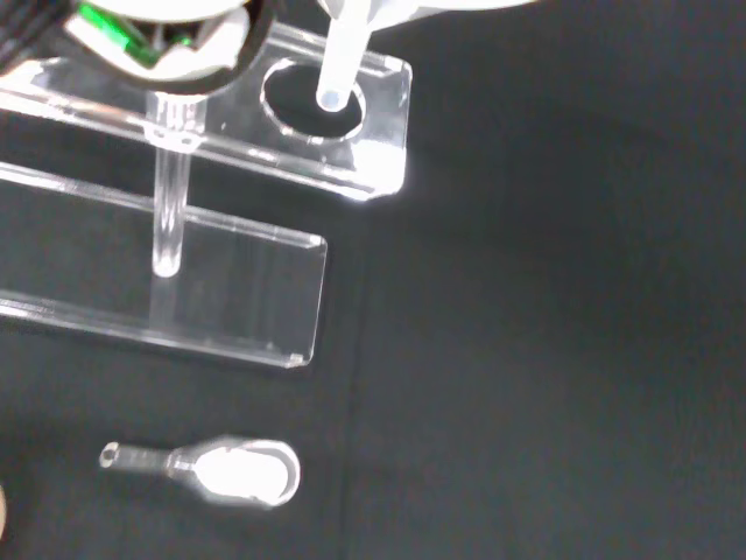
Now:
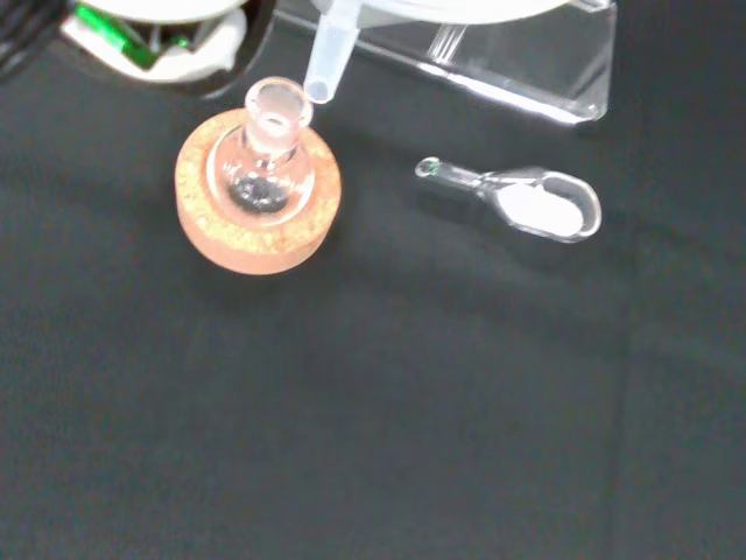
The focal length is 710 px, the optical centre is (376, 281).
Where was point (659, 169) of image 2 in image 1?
[370, 404]
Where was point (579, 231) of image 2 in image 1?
[281, 494]
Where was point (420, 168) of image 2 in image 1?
[103, 456]
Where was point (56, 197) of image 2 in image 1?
out of view
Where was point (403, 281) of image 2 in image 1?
out of view
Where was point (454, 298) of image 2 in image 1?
out of view
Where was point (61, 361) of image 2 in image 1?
out of view
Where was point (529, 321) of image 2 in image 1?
out of view
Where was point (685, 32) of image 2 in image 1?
[398, 258]
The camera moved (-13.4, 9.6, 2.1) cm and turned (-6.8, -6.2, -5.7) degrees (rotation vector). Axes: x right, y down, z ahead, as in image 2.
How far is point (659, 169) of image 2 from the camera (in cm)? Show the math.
In image 1: (370, 404)
Lens distortion: small
With the camera's turn undone = (370, 404) rotated by (6.8, 6.2, 5.7) degrees = (439, 322)
Shift in x = 439 - 659 = -220 px
Pixels from centre = 439 - 376 = 63 px
Depth = (focal length * move right - pixels from centre * move ahead) / shift = (710 * (-13.4) - 63 * 2.1) / (-220) = (-9514 - 132.3) / (-220) = -9646.3 / (-220) = 43.8 cm
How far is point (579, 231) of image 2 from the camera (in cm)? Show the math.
In image 1: (281, 494)
Lens distortion: small
With the camera's turn undone = (281, 494) rotated by (6.8, 6.2, 5.7) degrees = (344, 397)
Shift in x = 344 - 579 = -235 px
Pixels from centre = 344 - 376 = -32 px
Depth = (focal length * move right - pixels from centre * move ahead) / shift = (710 * (-13.4) - (-32) * 2.1) / (-235) = (-9514 - (-67.2)) / (-235) = -9446.8 / (-235) = 40.2 cm
